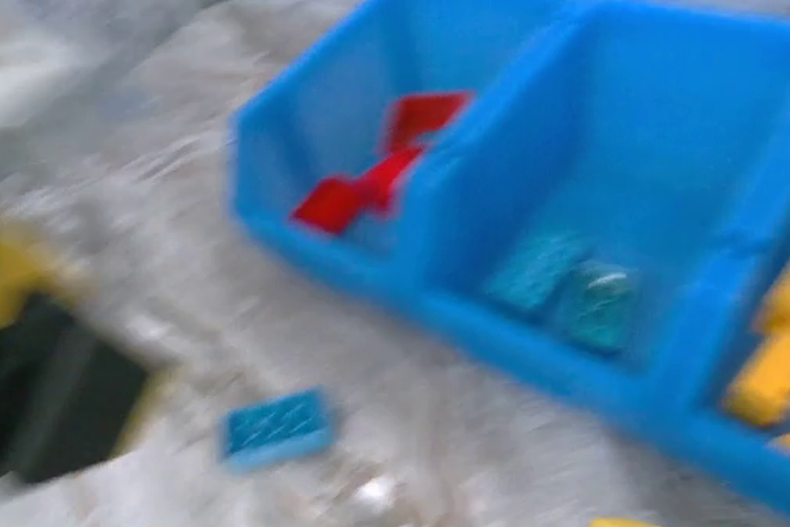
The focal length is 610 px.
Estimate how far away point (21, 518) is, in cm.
39.0
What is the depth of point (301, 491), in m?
0.361
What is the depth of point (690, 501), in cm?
31.4
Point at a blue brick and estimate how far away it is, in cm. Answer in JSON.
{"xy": [283, 429], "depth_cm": 36.4}
